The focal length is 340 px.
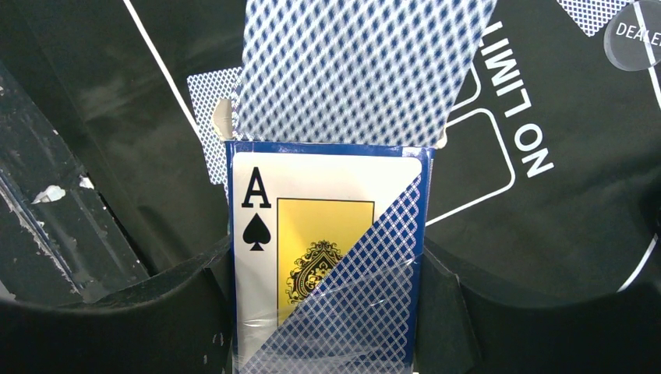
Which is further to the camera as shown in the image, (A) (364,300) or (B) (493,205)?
(B) (493,205)

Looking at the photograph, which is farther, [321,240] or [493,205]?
[493,205]

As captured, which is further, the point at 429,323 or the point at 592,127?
the point at 592,127

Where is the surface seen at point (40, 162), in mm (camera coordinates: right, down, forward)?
(-243, -23, 279)

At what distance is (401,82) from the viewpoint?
0.101m

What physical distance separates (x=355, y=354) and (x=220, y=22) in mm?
250

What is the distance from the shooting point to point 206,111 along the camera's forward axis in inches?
10.57

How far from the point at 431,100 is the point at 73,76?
0.291m

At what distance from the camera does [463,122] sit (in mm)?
270

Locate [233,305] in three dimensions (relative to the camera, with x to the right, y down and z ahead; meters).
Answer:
(-0.035, 0.042, 0.122)

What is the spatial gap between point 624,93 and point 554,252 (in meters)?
0.139

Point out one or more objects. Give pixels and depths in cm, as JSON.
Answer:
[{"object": "blue card box", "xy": [327, 256], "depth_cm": 11.0}, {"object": "blue-backed playing card", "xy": [358, 70], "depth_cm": 10.0}]

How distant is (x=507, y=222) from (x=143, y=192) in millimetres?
308

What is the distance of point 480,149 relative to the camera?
0.274 meters

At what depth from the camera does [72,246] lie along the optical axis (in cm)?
29.2

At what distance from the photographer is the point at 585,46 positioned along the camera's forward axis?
0.259 meters

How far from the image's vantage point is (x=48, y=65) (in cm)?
26.2

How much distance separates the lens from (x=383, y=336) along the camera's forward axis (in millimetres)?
114
